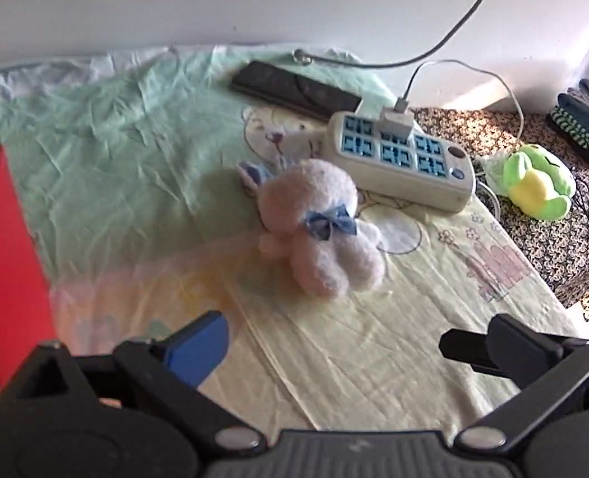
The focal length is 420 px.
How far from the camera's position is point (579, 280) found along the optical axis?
63.0 cm

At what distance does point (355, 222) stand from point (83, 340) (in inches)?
8.83

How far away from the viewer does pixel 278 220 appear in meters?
0.316

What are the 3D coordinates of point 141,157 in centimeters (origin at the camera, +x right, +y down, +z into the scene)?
(-15.3, -7.7, 38.8)

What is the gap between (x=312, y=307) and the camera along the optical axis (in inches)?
12.51

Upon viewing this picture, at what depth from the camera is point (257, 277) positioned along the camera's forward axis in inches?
12.85

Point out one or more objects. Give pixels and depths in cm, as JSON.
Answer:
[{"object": "dark phone", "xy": [294, 89], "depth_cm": 51.0}, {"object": "red box", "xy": [16, 258], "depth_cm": 19.7}, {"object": "white power strip", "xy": [400, 159], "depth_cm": 41.2}, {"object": "blue bow", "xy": [322, 230], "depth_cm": 31.4}]

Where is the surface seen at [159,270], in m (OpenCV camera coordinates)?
(-0.105, 0.025, 0.312)

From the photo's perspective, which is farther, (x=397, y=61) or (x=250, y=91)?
(x=397, y=61)

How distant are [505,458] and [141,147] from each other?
1.355ft

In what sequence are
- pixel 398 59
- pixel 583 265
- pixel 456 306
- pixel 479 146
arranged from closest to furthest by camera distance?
pixel 456 306 < pixel 583 265 < pixel 398 59 < pixel 479 146

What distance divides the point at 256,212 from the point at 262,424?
18.6cm

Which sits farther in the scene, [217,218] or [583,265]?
[583,265]

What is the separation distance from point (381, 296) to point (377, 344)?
0.047 meters

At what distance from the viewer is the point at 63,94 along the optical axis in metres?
0.431

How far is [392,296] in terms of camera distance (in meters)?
0.339

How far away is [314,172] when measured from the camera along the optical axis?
1.033 ft

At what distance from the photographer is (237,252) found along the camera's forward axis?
13.30 inches
